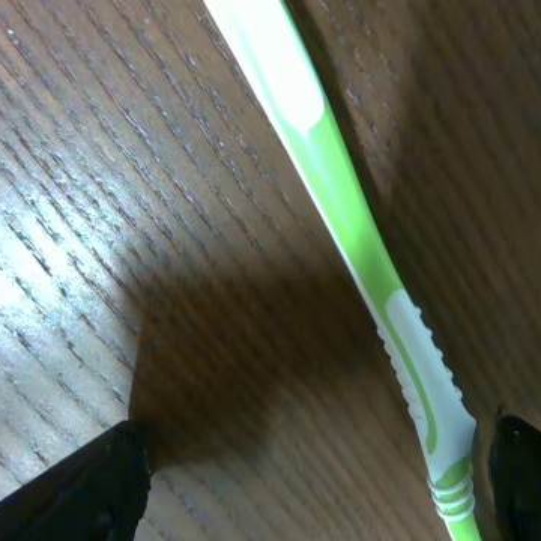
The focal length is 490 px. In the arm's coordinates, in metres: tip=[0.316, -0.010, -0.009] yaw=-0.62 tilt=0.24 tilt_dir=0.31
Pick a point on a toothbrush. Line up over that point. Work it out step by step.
Toothbrush: pixel (256, 27)
Going straight down, the gripper lands at: (300, 429)
Offset right in the picture: about -0.008 m
Offset up in the picture: about 0.074 m
Picture right, in the arm's axes = (cos(yaw), sin(yaw)) = (cos(-0.62), sin(-0.62)) = (0.814, -0.581)
Picture up, in the arm's axes = (-sin(yaw), cos(yaw)) = (0.581, 0.814)
Move = offset right * picture right + offset up * picture up = -0.008 * (0.814, -0.581) + 0.074 * (0.581, 0.814) = (0.036, 0.065) m
New position = tip + move = (0.316, -0.010) + (0.036, 0.065) = (0.352, 0.055) m
Distance to move = sqrt(0.036^2 + 0.065^2) = 0.074 m
Lined up before moving (within 0.02 m)? 0.074 >= 0.02, so no
